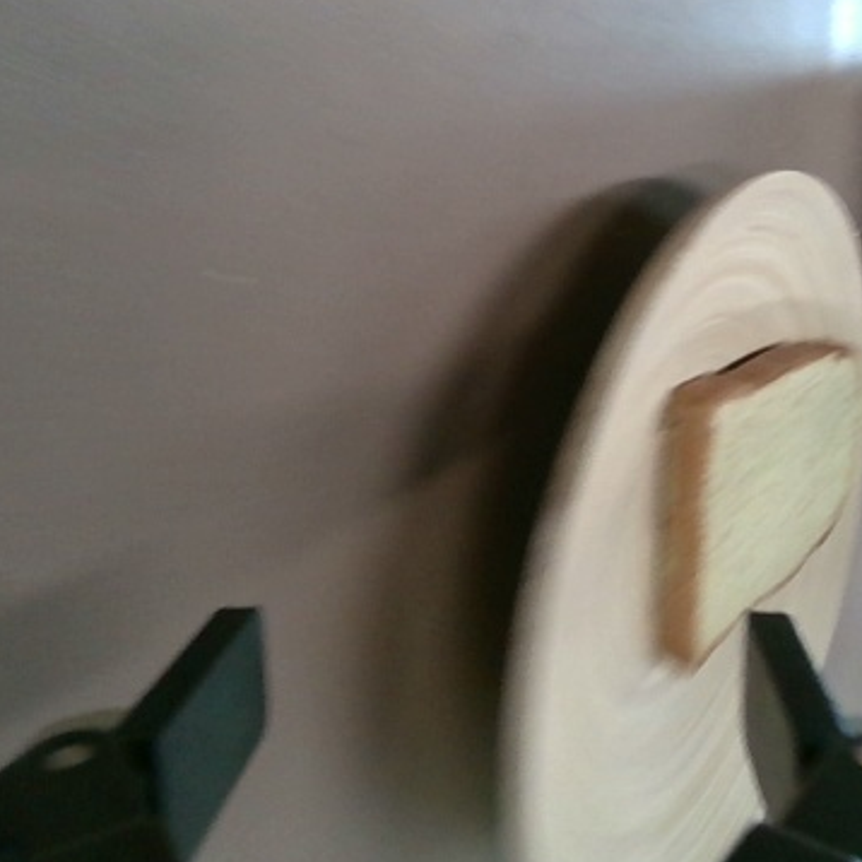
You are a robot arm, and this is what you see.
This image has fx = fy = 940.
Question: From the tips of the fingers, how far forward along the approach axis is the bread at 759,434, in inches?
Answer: 7.2 inches

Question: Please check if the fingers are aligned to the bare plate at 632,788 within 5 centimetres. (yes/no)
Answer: no

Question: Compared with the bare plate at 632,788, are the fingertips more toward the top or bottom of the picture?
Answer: top

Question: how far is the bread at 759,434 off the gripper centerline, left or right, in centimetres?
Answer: 8.4 centimetres to the right

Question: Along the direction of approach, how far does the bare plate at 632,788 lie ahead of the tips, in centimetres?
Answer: 15.7 centimetres

